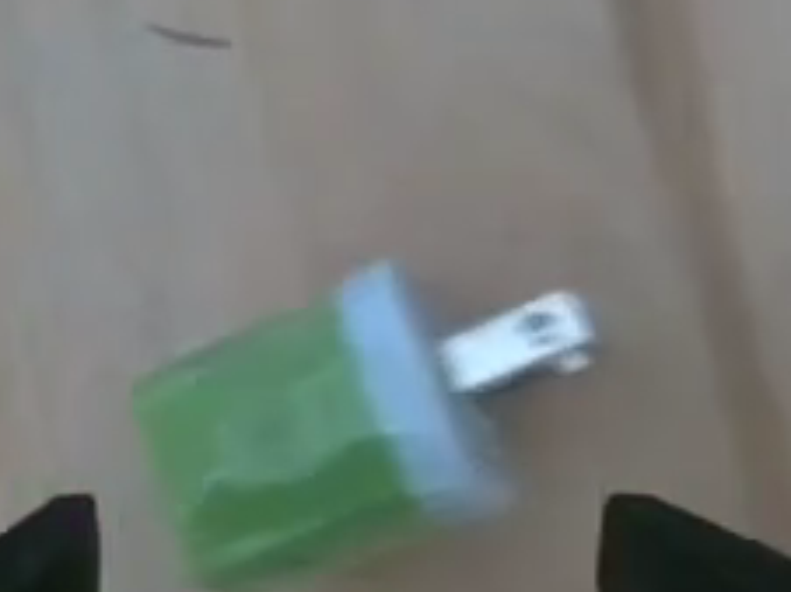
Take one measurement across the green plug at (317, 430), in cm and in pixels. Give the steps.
Actual size: about 5.3 cm
Endpoints: (162, 485), (594, 334)
Size in pixels = sqrt((594 - 162)^2 + (485 - 334)^2) = 458 px
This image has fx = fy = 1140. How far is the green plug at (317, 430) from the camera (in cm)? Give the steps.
Distance from the camera = focal length * actual size / size in pixels = 1140 * 5.3 / 458 = 13.2 cm
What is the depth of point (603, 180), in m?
0.14
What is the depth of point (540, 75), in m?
0.14
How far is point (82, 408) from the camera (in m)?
0.16
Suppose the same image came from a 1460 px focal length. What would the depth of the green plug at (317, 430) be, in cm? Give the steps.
Distance from the camera = focal length * actual size / size in pixels = 1460 * 5.3 / 458 = 16.9 cm
